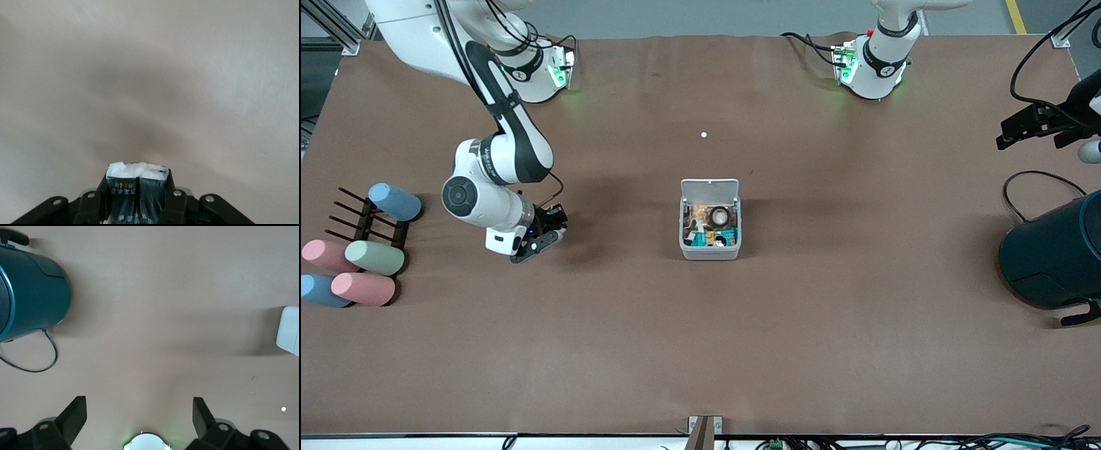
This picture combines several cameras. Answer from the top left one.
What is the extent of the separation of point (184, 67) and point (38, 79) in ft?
0.588

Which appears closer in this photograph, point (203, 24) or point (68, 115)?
point (203, 24)

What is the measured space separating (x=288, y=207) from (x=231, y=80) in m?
0.154

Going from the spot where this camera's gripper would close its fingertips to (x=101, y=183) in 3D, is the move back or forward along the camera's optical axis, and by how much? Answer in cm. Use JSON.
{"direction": "back", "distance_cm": 3.0}

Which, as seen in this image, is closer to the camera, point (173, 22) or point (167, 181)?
point (167, 181)

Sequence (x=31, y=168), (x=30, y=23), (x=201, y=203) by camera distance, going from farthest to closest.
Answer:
(x=31, y=168) → (x=30, y=23) → (x=201, y=203)

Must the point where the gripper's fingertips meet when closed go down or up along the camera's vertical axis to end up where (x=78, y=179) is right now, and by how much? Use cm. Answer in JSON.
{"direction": "down", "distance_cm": 3.1}

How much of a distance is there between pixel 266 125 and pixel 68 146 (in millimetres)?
235

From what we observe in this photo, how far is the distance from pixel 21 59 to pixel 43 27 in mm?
51

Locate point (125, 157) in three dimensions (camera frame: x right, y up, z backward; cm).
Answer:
(-3.2, -5.5, -22.3)

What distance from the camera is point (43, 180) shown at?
0.256m

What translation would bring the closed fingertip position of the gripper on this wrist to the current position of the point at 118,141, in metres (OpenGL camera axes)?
(-0.028, 0.025, -0.057)

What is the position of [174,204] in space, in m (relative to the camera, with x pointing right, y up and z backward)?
(0.014, -0.052, -0.102)

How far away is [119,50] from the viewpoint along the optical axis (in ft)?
0.649

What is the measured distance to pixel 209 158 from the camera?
7.97 inches

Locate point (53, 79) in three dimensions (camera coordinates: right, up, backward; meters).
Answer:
(-0.118, 0.041, -0.220)

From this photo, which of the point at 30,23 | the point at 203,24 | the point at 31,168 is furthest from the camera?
the point at 31,168

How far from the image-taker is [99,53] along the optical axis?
203mm

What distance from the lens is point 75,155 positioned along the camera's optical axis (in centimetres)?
23.7

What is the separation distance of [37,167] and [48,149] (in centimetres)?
3.7

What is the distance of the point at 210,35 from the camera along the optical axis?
17.7 centimetres

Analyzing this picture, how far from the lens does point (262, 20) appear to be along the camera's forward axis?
0.547ft

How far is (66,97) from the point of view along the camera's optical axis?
222mm

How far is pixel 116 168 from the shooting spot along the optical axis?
128mm

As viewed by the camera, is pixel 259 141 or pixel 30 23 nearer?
pixel 259 141

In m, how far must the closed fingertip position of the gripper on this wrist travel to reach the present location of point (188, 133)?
0.075

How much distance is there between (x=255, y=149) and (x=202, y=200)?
0.118 m
